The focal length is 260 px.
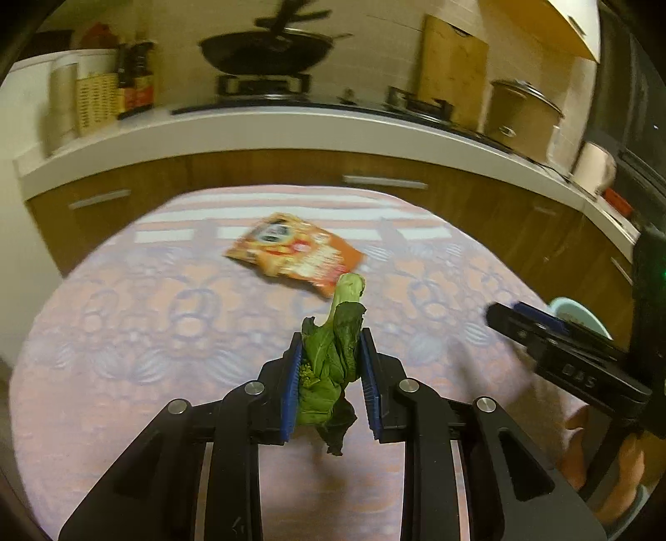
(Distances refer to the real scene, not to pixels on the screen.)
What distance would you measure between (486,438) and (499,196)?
549 millimetres

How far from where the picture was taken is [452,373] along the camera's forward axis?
0.554 feet

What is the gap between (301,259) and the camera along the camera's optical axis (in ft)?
0.69

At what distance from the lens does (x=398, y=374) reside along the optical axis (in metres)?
0.09

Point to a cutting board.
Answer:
(451, 63)

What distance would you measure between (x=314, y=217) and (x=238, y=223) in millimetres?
85

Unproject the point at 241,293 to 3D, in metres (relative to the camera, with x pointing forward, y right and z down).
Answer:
(0.194, -0.072, 0.014)

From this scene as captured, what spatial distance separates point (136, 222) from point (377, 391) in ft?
1.02

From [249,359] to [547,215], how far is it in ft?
2.57

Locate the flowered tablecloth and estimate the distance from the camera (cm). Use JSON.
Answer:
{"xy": [167, 316], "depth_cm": 16.5}

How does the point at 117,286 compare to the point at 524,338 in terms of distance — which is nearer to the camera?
the point at 524,338

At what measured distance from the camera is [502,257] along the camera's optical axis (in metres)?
0.60

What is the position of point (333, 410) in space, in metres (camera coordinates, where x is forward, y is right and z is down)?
(0.100, 0.001, 0.059)

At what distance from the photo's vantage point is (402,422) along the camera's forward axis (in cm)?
6.5

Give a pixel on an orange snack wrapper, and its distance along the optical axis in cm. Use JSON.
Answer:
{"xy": [293, 254], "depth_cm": 21.4}

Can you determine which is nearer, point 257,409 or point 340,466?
point 257,409

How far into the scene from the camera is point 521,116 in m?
0.48

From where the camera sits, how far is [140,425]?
10.4 centimetres

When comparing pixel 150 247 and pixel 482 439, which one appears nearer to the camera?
pixel 482 439

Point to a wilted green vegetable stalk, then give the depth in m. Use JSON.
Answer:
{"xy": [333, 365], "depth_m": 0.104}

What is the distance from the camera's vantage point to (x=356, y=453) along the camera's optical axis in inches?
4.81
